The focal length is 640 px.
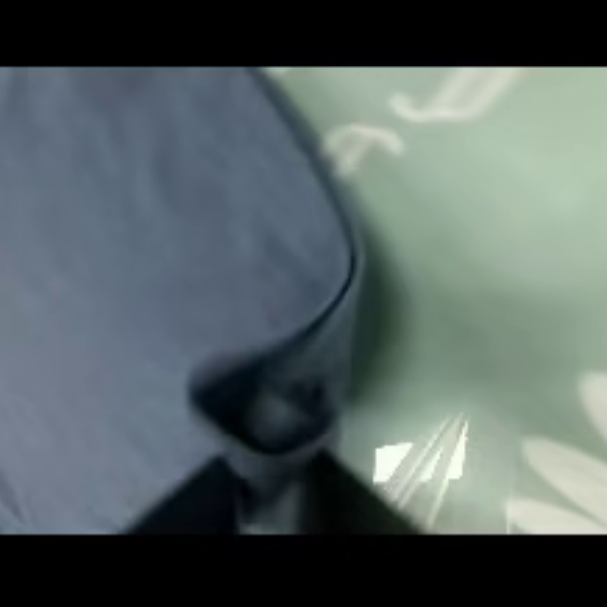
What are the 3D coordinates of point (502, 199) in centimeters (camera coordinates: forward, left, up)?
(13.1, -4.0, 2.1)

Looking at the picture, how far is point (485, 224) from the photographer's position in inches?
5.34

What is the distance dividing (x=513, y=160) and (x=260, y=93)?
0.058 meters

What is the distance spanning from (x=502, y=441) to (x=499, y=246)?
0.055m

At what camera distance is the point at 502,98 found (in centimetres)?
12.2

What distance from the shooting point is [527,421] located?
0.156 m

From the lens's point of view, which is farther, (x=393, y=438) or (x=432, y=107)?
(x=393, y=438)

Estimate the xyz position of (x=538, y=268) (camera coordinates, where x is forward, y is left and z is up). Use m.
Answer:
(0.135, -0.048, 0.007)

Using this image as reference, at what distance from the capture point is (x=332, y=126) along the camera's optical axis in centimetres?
14.2

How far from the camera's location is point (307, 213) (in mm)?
158

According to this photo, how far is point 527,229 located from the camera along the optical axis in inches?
5.18

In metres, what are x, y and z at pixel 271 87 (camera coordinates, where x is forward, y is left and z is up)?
(0.145, 0.007, 0.048)

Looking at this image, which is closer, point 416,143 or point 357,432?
point 416,143

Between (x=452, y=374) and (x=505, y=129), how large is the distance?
2.45 inches

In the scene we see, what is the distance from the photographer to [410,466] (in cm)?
18.6

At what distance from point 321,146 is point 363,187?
1.3 centimetres

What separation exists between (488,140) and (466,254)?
0.026m

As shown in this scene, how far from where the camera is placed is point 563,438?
0.502 feet

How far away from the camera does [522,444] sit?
0.160 m

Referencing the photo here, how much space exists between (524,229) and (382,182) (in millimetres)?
32
